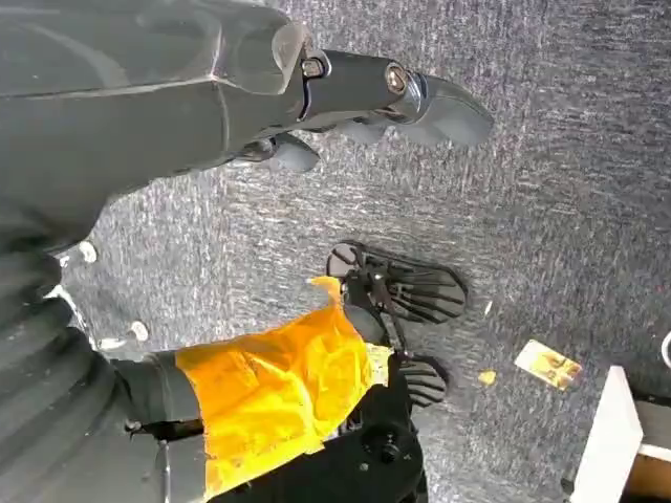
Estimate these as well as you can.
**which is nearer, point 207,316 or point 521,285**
Point 521,285

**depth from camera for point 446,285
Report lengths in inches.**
26.8 inches

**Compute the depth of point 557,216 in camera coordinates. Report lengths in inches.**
23.2 inches

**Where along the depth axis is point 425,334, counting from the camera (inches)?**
29.0 inches

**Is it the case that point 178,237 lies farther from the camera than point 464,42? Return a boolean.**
True

